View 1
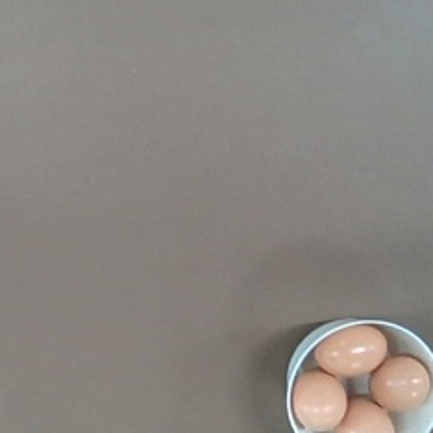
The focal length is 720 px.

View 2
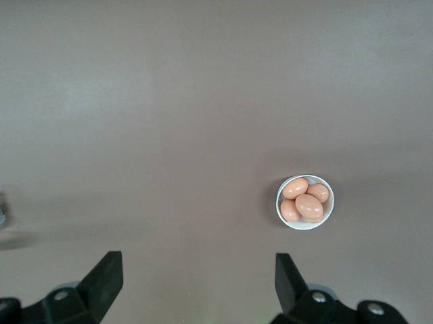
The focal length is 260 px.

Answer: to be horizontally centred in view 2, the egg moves left.
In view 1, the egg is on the right.
